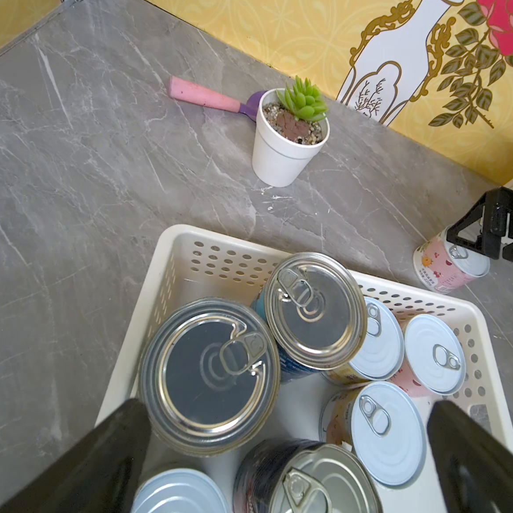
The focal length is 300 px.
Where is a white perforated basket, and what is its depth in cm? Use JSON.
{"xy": [203, 263], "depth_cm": 28.4}
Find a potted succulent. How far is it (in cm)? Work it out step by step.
Position in the image: (291, 129)
Opposite edges: (256, 128), (328, 136)
Size in pixels = sqrt((328 - 256)^2 + (136 - 128)^2) = 72 px
Actual size ≈ 9.1 cm
Distance = focal length * actual size / size in pixels = 300 * 9.1 / 72 = 37.9 cm
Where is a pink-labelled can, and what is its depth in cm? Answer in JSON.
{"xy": [447, 264], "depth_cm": 39.0}
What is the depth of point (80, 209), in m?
0.311
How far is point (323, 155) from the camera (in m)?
0.482
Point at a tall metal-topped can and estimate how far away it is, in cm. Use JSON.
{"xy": [312, 307], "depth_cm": 22.7}
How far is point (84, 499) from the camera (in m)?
0.070
